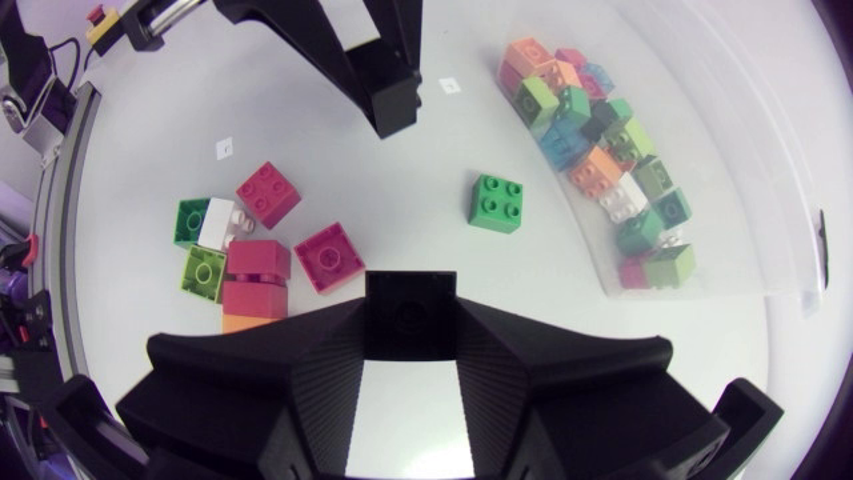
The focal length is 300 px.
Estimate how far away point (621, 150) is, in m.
0.147
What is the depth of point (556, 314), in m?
0.194
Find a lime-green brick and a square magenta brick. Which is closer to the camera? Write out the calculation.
Lime-green brick: pixel (496, 198), depth ≈ 19.5 cm
Square magenta brick: pixel (327, 255), depth ≈ 17.3 cm
Depths: 17.3 < 19.5
Answer: square magenta brick
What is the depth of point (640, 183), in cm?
14.0
